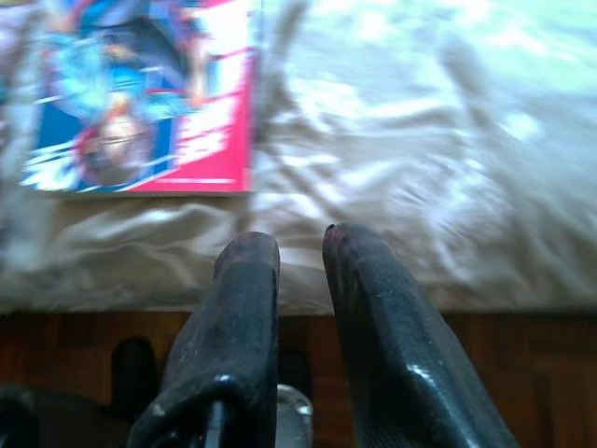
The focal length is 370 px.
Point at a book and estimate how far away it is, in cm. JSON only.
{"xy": [144, 102], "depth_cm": 27.5}
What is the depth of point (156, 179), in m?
0.270
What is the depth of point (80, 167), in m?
0.271
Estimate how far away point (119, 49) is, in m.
0.280
